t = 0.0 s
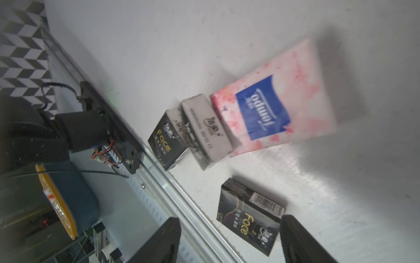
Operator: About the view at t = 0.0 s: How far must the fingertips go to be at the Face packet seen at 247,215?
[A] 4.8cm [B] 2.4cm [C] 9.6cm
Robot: A
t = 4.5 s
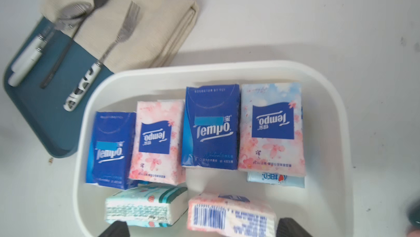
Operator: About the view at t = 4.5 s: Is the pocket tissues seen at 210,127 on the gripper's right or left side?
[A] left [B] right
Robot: B
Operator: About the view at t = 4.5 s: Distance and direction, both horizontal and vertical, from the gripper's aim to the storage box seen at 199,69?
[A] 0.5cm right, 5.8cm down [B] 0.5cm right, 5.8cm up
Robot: B
